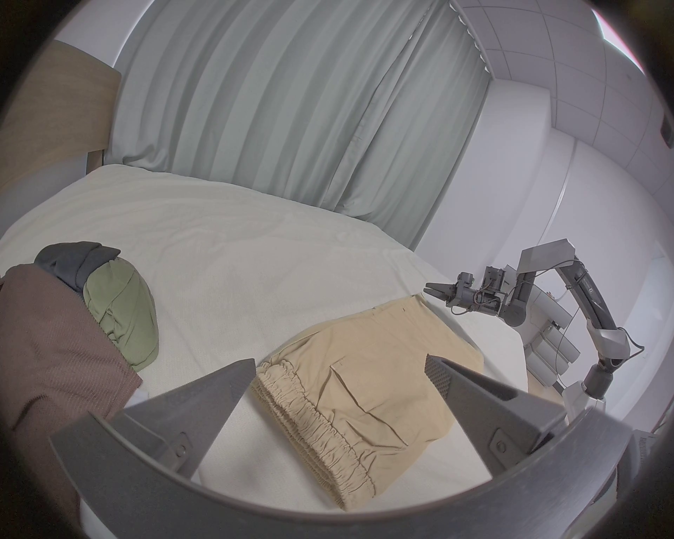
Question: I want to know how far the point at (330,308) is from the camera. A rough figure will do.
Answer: 33 centimeters.

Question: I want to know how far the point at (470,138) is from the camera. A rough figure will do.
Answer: 150 centimeters.

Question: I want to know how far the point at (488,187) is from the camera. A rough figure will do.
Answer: 150 centimeters.

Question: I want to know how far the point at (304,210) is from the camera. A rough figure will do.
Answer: 99 centimeters.

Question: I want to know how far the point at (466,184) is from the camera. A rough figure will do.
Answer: 165 centimeters.

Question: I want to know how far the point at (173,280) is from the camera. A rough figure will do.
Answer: 22 centimeters.

